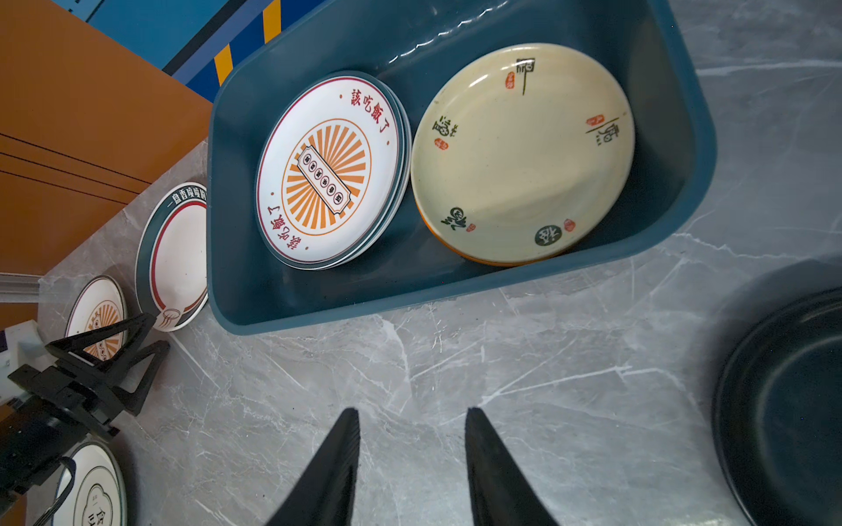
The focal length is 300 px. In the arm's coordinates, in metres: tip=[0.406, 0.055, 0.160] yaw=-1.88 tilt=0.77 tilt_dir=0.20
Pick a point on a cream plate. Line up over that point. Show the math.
Cream plate: at (524, 145)
Going straight down, the gripper lands at: (489, 360)
Gap right in the picture ≈ 0.037 m
Gap up in the picture ≈ 0.150 m
Picture right, in the arm's axes = (cos(yaw), sin(yaw)) = (cos(-1.88), sin(-1.88)) = (-0.304, -0.953)
Picture up, in the arm's axes = (-sin(yaw), cos(yaw)) = (0.953, -0.304)
Move = gap right × picture right + gap up × picture up = 0.037 × (-0.304, -0.953) + 0.150 × (0.953, -0.304) = (0.132, -0.081) m
New position = tip + move = (0.406, 0.055) + (0.132, -0.081) = (0.538, -0.026) m
Length of the move = √(0.132² + (-0.081)²) = 0.155 m
Lined up before the move (within 0.02 m)? 0.155 ≥ 0.02, so no
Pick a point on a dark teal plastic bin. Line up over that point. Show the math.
Dark teal plastic bin: at (408, 40)
Going straight down, the gripper lands at: (489, 360)
Gap right in the picture ≈ -0.057 m
Gap up in the picture ≈ 0.270 m
Picture right, in the arm's axes = (cos(yaw), sin(yaw)) = (cos(-1.88), sin(-1.88)) = (-0.304, -0.953)
Picture up, in the arm's axes = (-sin(yaw), cos(yaw)) = (0.953, -0.304)
Move = gap right × picture right + gap up × picture up = -0.057 × (-0.304, -0.953) + 0.270 × (0.953, -0.304) = (0.275, -0.028) m
New position = tip + move = (0.406, 0.055) + (0.275, -0.028) = (0.681, 0.027) m
Length of the move = √(0.275² + (-0.028)²) = 0.276 m
Lined up before the move (within 0.02 m)? 0.276 ≥ 0.02, so no
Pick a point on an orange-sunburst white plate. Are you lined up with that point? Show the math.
Orange-sunburst white plate: at (334, 167)
Going straight down, the gripper lands at: (489, 360)
Gap right in the picture ≈ -0.132 m
Gap up in the picture ≈ 0.163 m
Picture right, in the arm's axes = (cos(yaw), sin(yaw)) = (cos(-1.88), sin(-1.88)) = (-0.304, -0.953)
Picture up, in the arm's axes = (-sin(yaw), cos(yaw)) = (0.953, -0.304)
Move = gap right × picture right + gap up × picture up = -0.132 × (-0.304, -0.953) + 0.163 × (0.953, -0.304) = (0.195, 0.076) m
New position = tip + move = (0.406, 0.055) + (0.195, 0.076) = (0.601, 0.131) m
Length of the move = √(0.195² + 0.076²) = 0.209 m
Lined up (within 0.02 m)? 0.209 ≥ 0.02, so no
